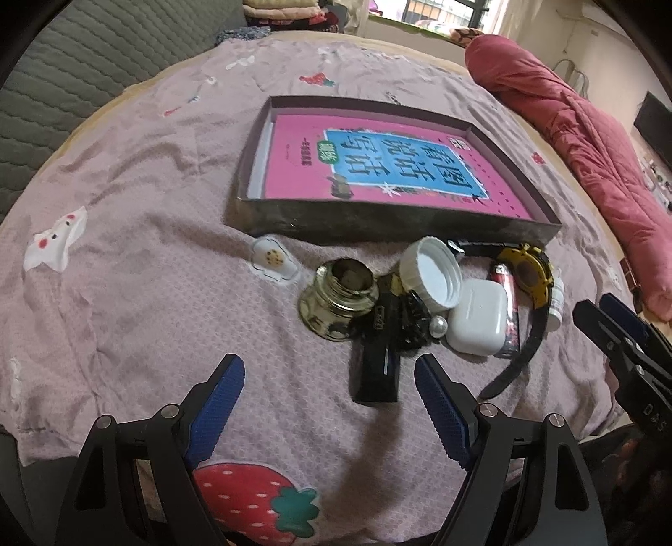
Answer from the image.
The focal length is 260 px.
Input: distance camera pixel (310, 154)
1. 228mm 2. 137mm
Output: 1. 228mm
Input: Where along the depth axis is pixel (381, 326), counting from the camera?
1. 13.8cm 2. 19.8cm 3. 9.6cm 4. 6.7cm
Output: 1. 13.8cm
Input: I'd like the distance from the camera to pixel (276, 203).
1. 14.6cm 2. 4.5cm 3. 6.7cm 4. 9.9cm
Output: 1. 14.6cm
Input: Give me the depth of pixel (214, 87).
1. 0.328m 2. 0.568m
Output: 1. 0.328m
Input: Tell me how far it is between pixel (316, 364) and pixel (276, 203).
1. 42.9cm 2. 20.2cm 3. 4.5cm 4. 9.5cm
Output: 4. 9.5cm
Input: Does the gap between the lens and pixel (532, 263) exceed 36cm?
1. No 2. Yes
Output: 1. No
